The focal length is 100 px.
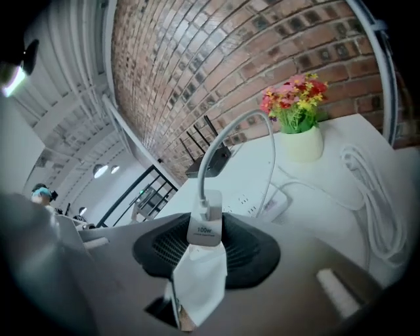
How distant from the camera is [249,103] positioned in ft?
1.13

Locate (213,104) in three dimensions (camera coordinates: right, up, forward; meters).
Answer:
(0.015, 0.298, 0.433)

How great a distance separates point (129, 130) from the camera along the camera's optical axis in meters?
1.20

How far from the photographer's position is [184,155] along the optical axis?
988mm

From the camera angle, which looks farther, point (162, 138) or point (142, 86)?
point (162, 138)

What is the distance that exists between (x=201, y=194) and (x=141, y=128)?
156.0 centimetres

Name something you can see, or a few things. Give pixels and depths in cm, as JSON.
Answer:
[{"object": "strip", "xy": [257, 205], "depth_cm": 17.1}, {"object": "charger", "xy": [205, 230], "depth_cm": 9.4}]

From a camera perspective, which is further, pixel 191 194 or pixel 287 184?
pixel 191 194

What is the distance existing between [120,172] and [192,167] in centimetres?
524.0

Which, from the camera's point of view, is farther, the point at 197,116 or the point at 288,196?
the point at 197,116

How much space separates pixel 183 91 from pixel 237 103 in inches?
12.36

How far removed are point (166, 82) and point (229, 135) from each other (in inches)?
19.83

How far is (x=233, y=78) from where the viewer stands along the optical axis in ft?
0.98

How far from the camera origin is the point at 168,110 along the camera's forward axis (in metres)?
0.63

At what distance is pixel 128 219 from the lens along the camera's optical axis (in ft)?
2.41

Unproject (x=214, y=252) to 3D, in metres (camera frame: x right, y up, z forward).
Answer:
(0.009, -0.172, 0.162)

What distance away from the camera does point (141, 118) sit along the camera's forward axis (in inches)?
38.79

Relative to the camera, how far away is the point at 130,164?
401.9 cm
